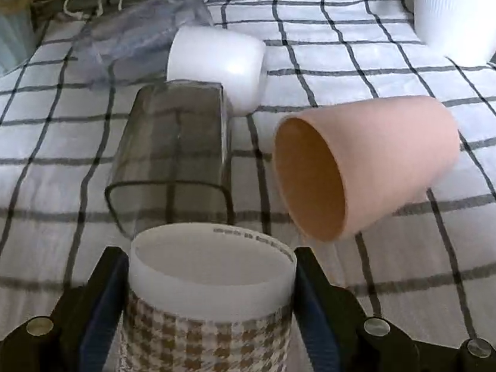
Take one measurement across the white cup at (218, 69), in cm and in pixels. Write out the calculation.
Actual size ≈ 7.0 cm
Endpoints: (168, 58), (264, 80)
Apparent size = √((264 − 168)² + (80 − 58)²) = 98 px
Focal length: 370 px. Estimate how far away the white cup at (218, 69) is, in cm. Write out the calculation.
Depth = focal length × actual size / apparent size = 370 × 7.0 / 98 = 26.4 cm
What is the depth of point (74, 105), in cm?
32.5
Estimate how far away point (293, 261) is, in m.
0.10
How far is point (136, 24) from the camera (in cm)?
30.0
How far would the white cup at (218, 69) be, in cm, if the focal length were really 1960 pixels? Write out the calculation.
Depth = focal length × actual size / apparent size = 1960 × 7.0 / 98 = 140.0 cm
